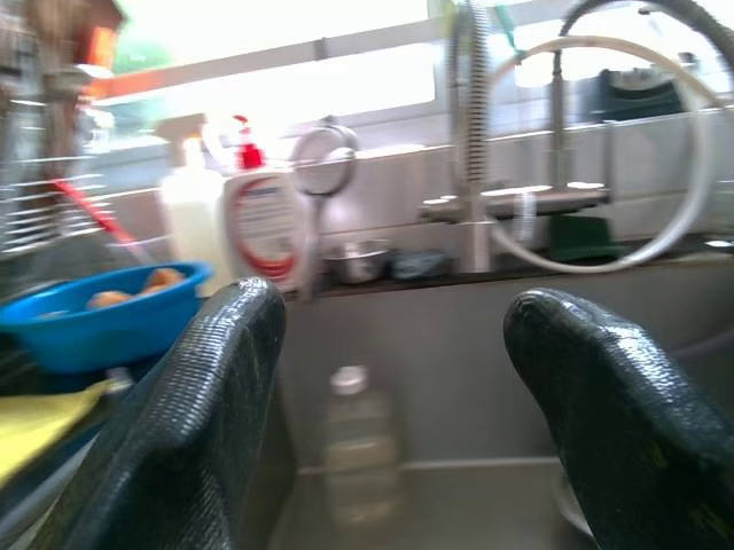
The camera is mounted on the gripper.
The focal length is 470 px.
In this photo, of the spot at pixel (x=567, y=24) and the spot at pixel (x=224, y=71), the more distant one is the spot at pixel (x=224, y=71).
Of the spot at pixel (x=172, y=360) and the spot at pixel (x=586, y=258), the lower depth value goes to the spot at pixel (x=172, y=360).
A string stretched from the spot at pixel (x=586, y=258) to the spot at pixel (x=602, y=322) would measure 16.4 in.
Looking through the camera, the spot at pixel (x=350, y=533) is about 18.1 in away.
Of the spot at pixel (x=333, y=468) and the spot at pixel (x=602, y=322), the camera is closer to the spot at pixel (x=602, y=322).
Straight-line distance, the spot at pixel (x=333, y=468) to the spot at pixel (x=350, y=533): 2.7 in.
